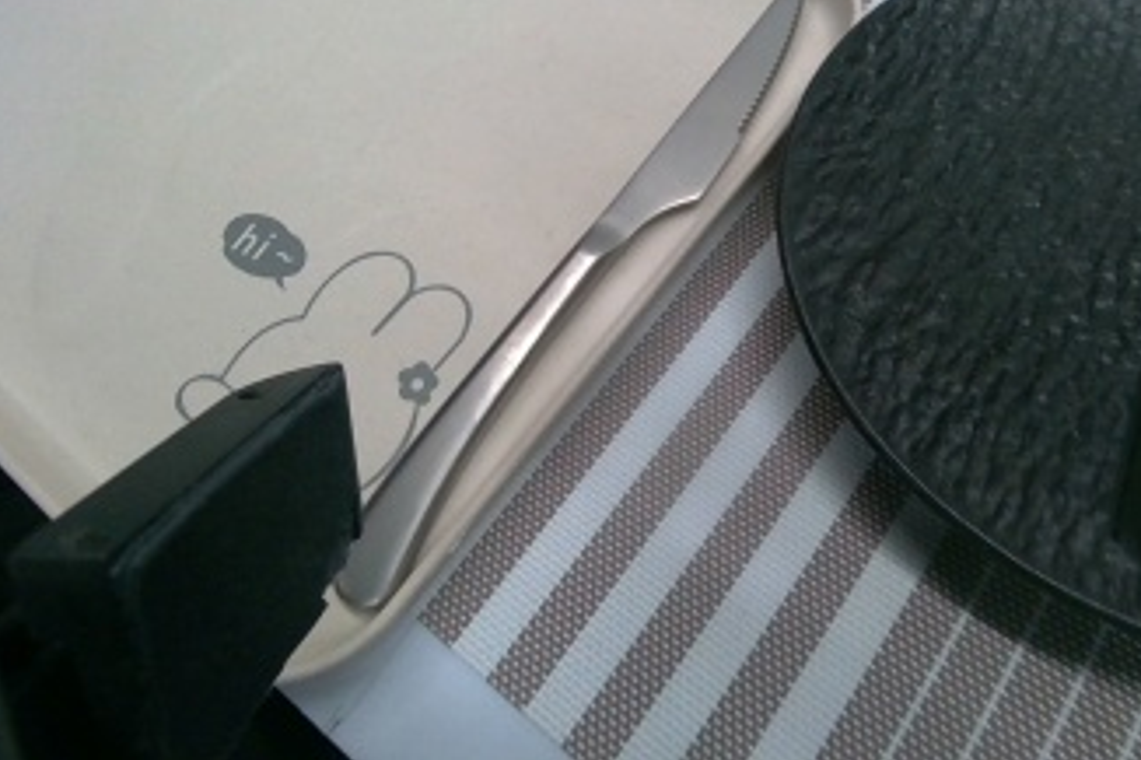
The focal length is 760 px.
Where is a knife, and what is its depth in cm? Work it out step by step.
Position in the image: (670, 183)
Edges: (344, 593), (800, 8)
Size in pixels = √((800 - 344)² + (593 - 8)²) = 742 px
Real size ≈ 21.8 cm
Depth = focal length · real size / size in pixels = 760 · 21.8 / 742 = 22.3 cm
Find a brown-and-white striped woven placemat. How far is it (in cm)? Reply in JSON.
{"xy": [708, 597], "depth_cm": 17.8}
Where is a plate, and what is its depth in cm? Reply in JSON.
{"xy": [1090, 173], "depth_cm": 20.1}
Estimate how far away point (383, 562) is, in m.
0.18
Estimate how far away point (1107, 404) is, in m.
0.17
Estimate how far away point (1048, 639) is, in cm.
16.7
